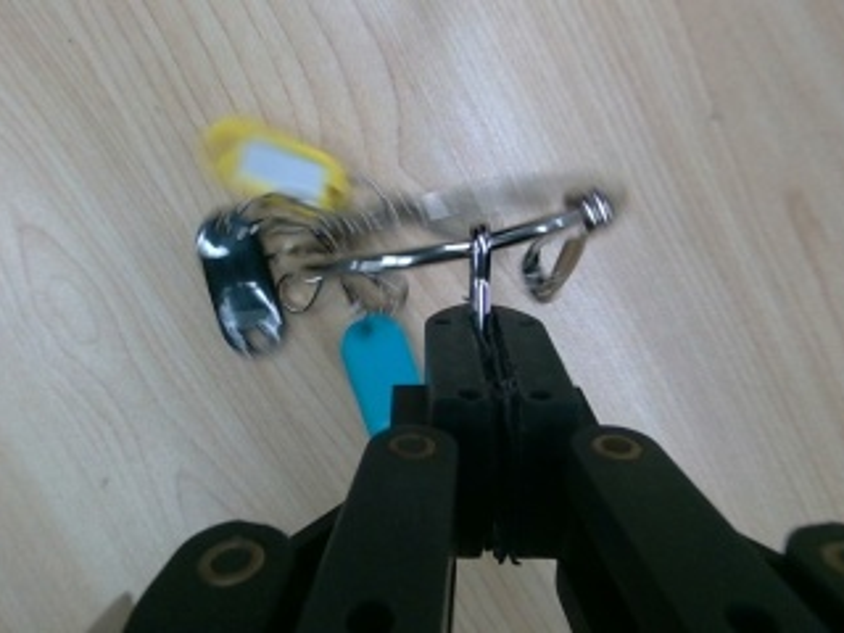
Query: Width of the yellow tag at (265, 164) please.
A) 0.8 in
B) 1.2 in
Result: A)
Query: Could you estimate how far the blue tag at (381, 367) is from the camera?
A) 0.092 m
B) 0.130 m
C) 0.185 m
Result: C)
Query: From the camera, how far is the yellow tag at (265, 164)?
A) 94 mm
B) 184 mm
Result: B)
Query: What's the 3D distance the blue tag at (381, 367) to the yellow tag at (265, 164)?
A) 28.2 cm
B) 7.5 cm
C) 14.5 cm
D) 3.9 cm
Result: B)
